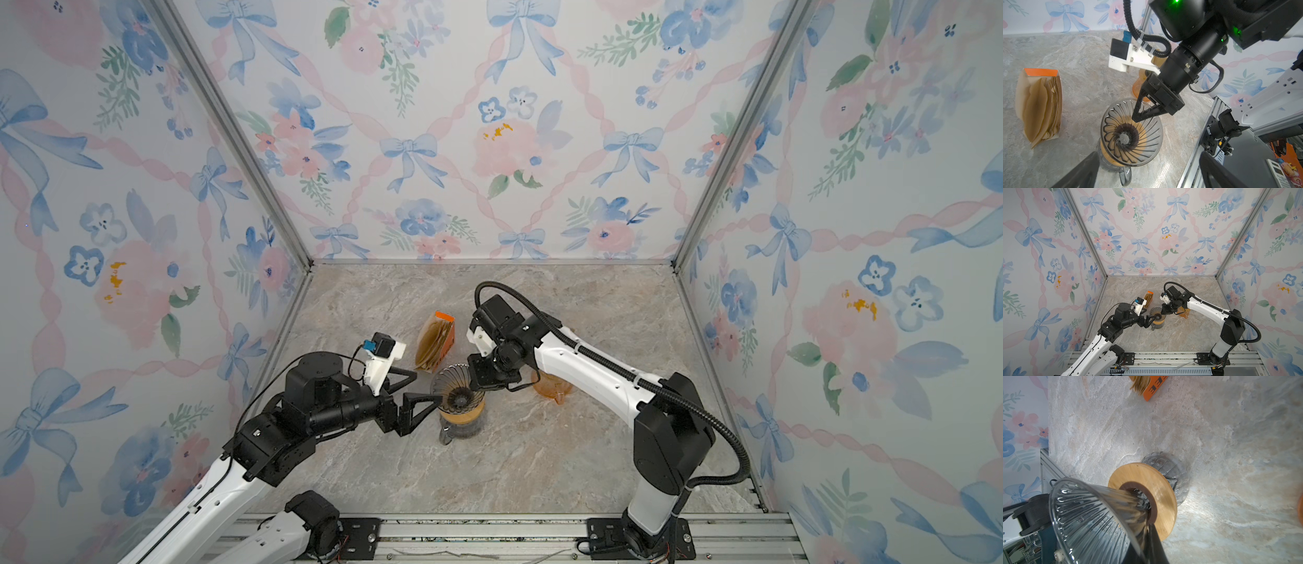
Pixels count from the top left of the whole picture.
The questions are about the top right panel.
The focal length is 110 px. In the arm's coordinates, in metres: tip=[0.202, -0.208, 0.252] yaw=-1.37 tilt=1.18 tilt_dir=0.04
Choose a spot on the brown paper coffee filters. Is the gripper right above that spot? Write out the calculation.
Brown paper coffee filters: at (1040, 105)
Spot straight below the gripper: (1114, 177)
Error right in the picture ~ -0.191 m
Error up in the picture ~ 0.113 m
Picture right, in the arm's axes = (cos(yaw), sin(yaw)) = (cos(-1.37), sin(-1.37)) = (0.199, -0.980)
Picture up, in the arm's axes = (-sin(yaw), cos(yaw)) = (0.980, 0.199)
Move = error right * picture right + error up * picture up = -0.191 * (0.199, -0.980) + 0.113 * (0.980, 0.199) = (0.073, 0.210) m
Target = tip + move = (0.202, -0.208) + (0.073, 0.210) = (0.275, 0.002) m
Distance to move = sqrt(0.073**2 + 0.210**2) = 0.222 m
Lined up (within 0.02 m)? 0.222 >= 0.02, so no
